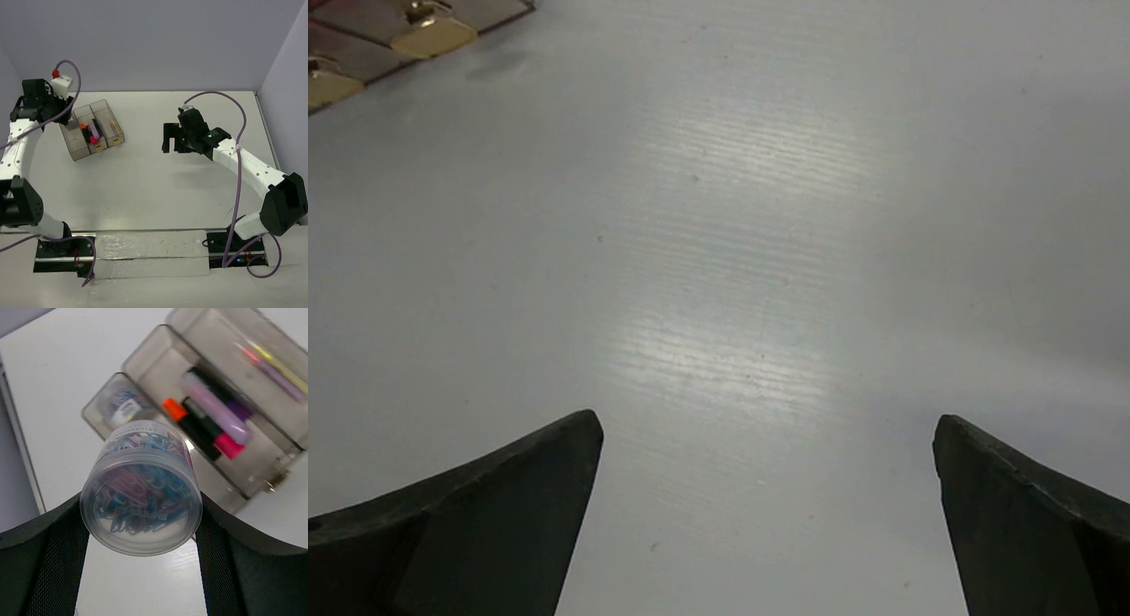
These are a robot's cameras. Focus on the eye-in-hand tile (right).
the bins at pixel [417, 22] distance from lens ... 28 cm
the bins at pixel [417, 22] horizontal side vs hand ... left
